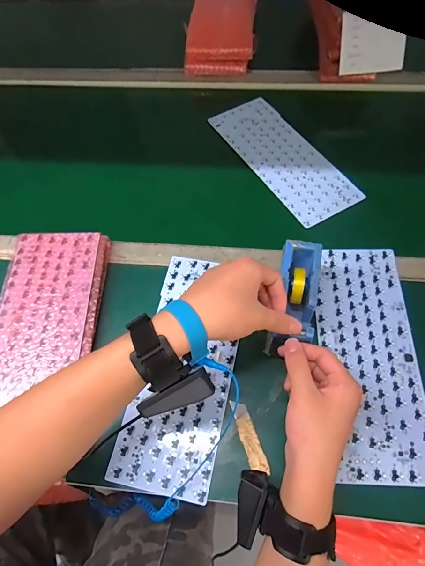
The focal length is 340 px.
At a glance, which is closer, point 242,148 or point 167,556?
point 167,556

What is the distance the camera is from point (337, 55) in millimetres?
648

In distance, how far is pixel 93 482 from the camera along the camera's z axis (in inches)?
14.52

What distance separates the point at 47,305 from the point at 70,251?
0.090 metres

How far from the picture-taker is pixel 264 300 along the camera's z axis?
1.276 feet

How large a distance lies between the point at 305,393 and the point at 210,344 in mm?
155

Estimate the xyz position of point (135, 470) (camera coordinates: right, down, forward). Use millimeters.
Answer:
(-89, 219, 367)

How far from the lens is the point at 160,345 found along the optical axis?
0.277m

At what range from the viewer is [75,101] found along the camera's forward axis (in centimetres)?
76.7

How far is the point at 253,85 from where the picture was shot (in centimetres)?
74.2

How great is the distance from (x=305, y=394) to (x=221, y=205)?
467 mm

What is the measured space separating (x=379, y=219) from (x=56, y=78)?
72.8 centimetres

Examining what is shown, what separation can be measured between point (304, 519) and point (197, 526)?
259mm

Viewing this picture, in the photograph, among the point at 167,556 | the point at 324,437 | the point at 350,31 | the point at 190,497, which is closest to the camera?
the point at 324,437

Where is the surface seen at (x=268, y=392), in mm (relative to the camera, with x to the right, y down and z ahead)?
(70, 139, 406)

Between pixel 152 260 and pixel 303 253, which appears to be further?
pixel 152 260

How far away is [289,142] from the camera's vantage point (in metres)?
0.635

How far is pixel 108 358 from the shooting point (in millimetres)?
275

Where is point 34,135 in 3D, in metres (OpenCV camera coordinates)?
(-0.422, -0.342, 0.840)

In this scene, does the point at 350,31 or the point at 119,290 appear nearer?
the point at 119,290

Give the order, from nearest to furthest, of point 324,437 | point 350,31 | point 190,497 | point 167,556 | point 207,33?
point 324,437 → point 190,497 → point 167,556 → point 350,31 → point 207,33

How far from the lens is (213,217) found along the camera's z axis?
27.78 inches

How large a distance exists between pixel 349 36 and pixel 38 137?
68.6cm
